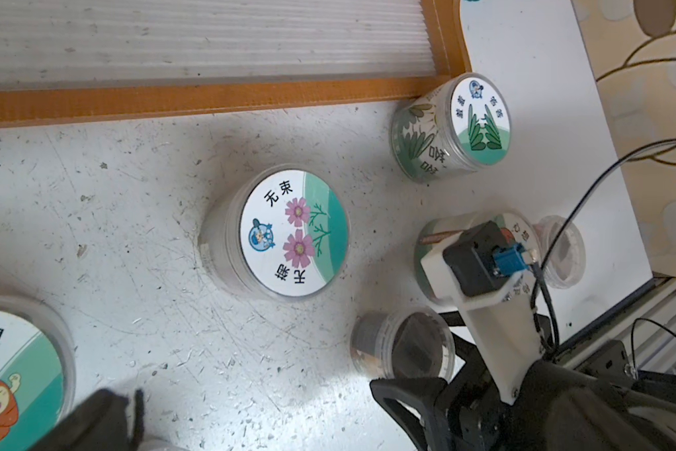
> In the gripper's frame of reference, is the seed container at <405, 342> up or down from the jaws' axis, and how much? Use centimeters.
18.8 down
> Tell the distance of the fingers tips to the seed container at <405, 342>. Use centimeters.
27.0
